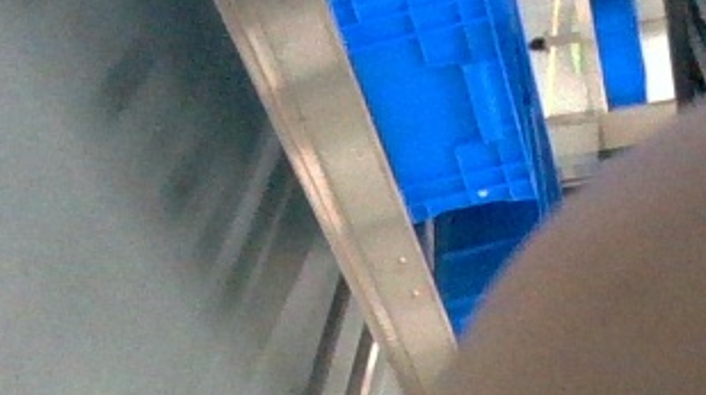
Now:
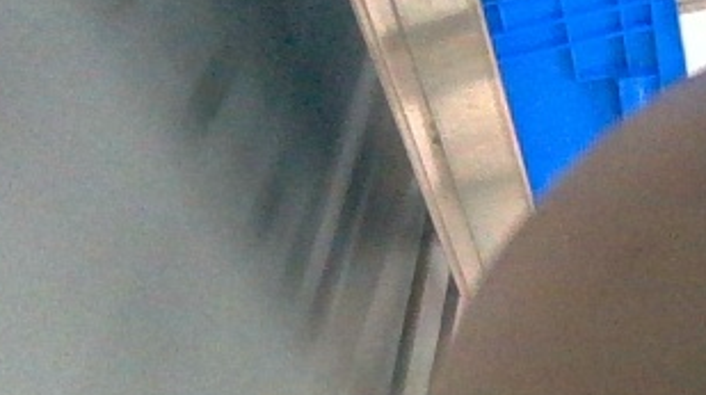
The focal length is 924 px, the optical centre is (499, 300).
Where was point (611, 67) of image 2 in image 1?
[456, 54]
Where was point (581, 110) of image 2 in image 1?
[433, 92]
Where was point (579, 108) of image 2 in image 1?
[440, 92]
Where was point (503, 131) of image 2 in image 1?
[364, 109]
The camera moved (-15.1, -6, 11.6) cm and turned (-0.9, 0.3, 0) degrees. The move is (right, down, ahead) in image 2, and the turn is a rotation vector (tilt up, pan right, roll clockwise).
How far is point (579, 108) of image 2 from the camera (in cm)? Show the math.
In image 1: (440, 92)
Lens distortion: small
Without the rotation = (440, 92) rotated by (0.9, -0.3, 0) degrees = (435, 77)
Parallax in x = 435 − 579 = -144 px
Pixels from centre = 435 − 499 = -64 px
Depth = (focal length × move right − pixels from centre × move ahead) ÷ parallax = (924 × (-15.1) − (-64) × 11.6) ÷ (-144) = (-13952.4 − (-742.4)) ÷ (-144) = -13210 ÷ (-144) = 91.7 cm
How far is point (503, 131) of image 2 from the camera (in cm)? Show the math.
In image 1: (364, 109)
Lens distortion: small
Without the rotation = (364, 109) rotated by (0.9, -0.3, 0) degrees = (359, 94)
Parallax in x = 359 − 503 = -144 px
Pixels from centre = 359 − 499 = -140 px
Depth = (focal length × move right − pixels from centre × move ahead) ÷ parallax = (924 × (-15.1) − (-140) × 11.6) ÷ (-144) = (-13952.4 − (-1624)) ÷ (-144) = -12328.4 ÷ (-144) = 85.6 cm
